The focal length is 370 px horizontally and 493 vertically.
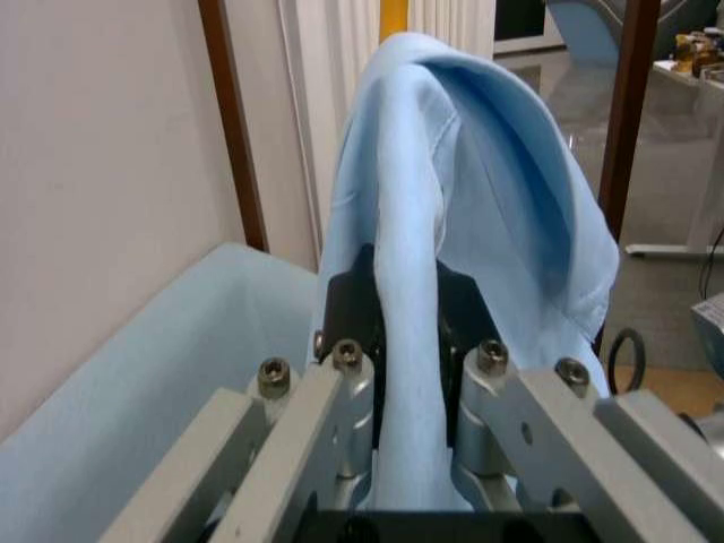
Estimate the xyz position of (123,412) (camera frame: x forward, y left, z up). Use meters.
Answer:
(0.463, 0.298, -0.133)

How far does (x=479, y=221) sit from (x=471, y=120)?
33 mm

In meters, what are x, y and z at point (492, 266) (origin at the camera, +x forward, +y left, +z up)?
(0.168, -0.061, 0.002)

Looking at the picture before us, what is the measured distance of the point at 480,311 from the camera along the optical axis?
10.9cm

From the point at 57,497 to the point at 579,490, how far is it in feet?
1.641

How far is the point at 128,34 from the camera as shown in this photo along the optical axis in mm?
552

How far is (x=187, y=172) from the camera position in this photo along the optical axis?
68.1 centimetres

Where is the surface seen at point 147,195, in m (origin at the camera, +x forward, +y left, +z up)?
(0.596, 0.344, 0.095)

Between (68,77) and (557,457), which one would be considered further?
(68,77)

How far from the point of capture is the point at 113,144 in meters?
0.536

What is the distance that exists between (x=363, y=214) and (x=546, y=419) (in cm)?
9.2

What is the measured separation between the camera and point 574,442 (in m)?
0.066

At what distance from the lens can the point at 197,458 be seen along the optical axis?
0.226 feet

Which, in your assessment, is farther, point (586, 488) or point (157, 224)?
point (157, 224)

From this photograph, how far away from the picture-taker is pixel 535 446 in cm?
7.5

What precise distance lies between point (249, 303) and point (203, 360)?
12.4cm

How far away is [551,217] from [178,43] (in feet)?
2.274

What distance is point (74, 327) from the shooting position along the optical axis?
1.573 ft

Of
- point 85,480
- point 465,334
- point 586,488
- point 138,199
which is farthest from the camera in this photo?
point 138,199

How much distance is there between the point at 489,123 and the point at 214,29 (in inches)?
26.07

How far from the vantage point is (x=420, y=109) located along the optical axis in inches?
5.03

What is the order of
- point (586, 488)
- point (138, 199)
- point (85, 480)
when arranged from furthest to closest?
point (138, 199), point (85, 480), point (586, 488)

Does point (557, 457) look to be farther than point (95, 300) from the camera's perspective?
No
